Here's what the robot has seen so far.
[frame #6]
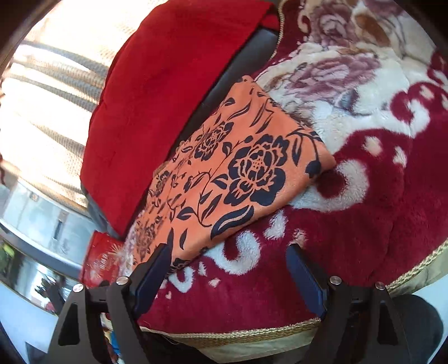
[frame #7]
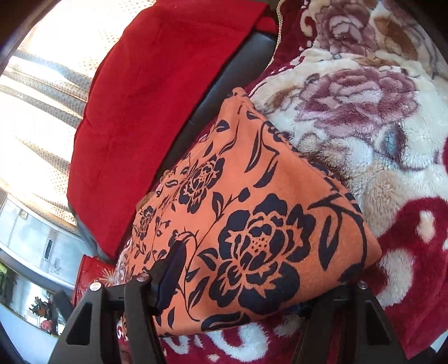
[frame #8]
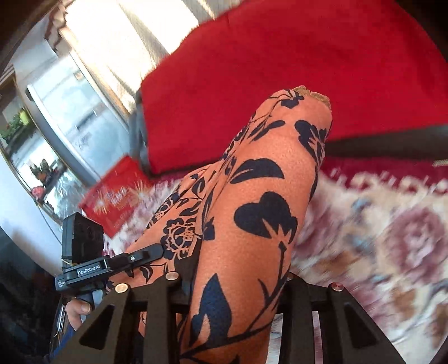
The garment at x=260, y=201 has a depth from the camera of 70mm.
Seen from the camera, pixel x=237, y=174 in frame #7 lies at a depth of 133mm.
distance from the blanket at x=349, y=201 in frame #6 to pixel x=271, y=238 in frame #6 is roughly 69mm
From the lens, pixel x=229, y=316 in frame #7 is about 79mm away.
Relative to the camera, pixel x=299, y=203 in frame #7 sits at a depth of 83mm.
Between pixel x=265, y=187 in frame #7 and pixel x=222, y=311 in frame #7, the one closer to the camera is pixel x=222, y=311 in frame #7.
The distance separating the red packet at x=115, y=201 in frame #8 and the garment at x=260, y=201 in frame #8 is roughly 679mm.
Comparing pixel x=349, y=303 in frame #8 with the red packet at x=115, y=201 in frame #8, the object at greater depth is the red packet at x=115, y=201 in frame #8.
